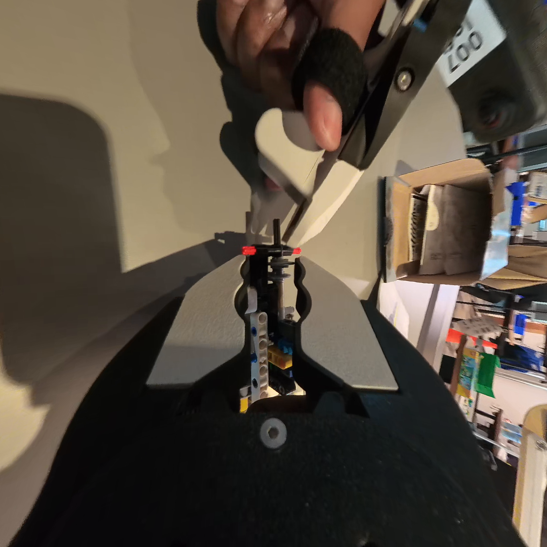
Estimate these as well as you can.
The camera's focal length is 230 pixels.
Estimate the camera's range to the surface at column 288, row 353.
=> 138 mm
Estimate the camera's range to the surface at column 472, row 400.
=> 1559 mm
Estimate the camera's range to the surface at column 246, row 272.
=> 120 mm
Estimate the camera's range to the surface at column 387, row 116.
=> 102 mm
Estimate the camera's range to the surface at column 148, row 201.
=> 128 mm
Estimate the camera's range to the surface at column 43, row 448.
=> 106 mm
In this picture, how far from the camera is the surface at column 389, row 227?
=> 291 mm
how far is the surface at column 387, row 116 from the surface at column 43, row 448 in real life
=> 219 mm
